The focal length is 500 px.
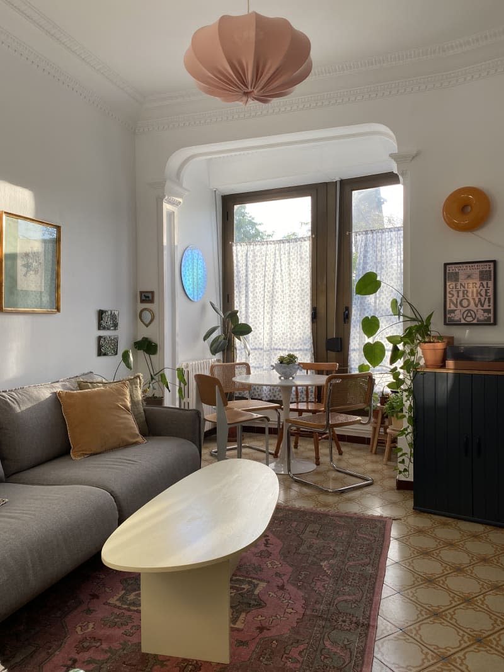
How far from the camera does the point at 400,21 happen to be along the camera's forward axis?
3350mm

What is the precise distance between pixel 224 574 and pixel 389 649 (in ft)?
2.45

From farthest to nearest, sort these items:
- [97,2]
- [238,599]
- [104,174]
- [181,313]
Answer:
[181,313] → [104,174] → [97,2] → [238,599]

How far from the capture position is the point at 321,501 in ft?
11.8

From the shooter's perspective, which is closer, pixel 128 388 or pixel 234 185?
pixel 128 388

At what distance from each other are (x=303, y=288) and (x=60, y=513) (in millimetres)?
4031

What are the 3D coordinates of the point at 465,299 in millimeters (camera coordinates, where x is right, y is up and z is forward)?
(1566, 268, 3650)

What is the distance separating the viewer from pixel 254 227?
603cm

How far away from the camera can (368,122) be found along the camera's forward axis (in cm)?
400

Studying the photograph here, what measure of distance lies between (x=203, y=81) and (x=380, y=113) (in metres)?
1.98

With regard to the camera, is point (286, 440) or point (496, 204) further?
point (286, 440)

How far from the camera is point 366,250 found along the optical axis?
534 cm

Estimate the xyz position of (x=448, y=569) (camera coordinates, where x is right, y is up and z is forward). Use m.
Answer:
(1.02, -1.21, 2.58)

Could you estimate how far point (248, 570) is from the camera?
8.45ft

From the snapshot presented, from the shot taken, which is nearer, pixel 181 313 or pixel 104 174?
pixel 104 174

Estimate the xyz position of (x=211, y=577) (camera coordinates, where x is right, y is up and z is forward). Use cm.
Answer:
(-14, -87, 179)

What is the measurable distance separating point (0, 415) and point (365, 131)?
11.4 feet

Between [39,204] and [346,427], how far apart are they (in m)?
3.71

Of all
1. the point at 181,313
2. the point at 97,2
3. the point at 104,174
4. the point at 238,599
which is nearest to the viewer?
the point at 238,599

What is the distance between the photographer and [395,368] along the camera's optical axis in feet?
12.1

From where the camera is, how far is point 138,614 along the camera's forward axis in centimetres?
217

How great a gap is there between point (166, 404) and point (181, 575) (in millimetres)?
2965

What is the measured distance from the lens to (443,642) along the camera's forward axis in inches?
78.2
